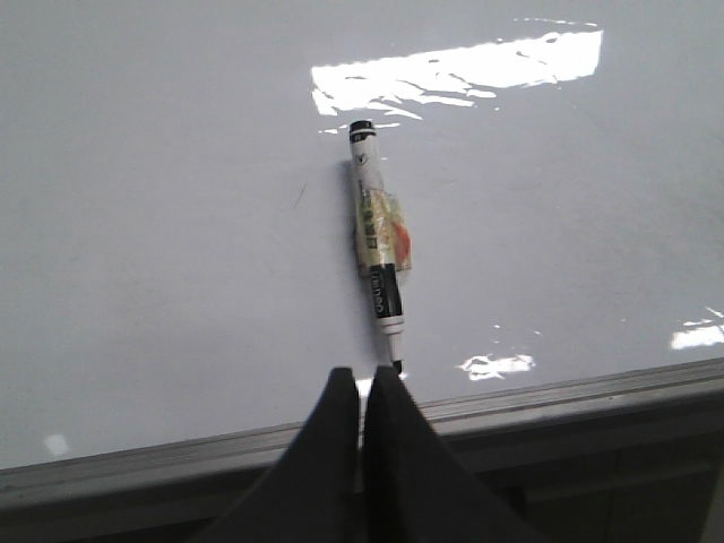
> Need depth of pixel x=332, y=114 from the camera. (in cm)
33.1 centimetres.
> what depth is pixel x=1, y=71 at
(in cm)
31.8 centimetres.
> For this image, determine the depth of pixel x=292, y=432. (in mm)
290 millimetres.
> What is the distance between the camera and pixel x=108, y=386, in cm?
29.1 centimetres.
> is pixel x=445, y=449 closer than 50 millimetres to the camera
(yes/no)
No.
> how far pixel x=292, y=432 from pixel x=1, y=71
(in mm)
259 millimetres.
